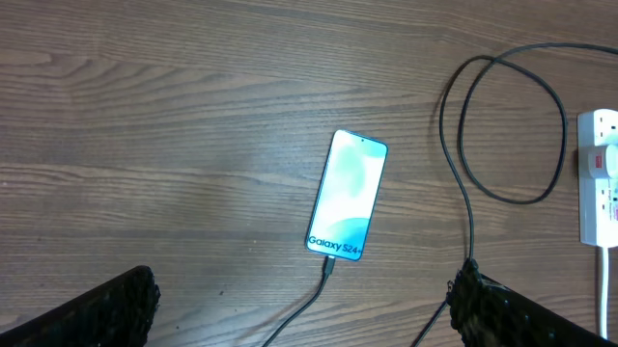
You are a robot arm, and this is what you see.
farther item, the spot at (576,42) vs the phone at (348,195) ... The spot at (576,42).
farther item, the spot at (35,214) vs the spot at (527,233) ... The spot at (527,233).
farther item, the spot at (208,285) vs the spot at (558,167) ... The spot at (558,167).
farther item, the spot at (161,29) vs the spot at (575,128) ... The spot at (575,128).
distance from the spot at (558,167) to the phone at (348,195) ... 34.6 centimeters.
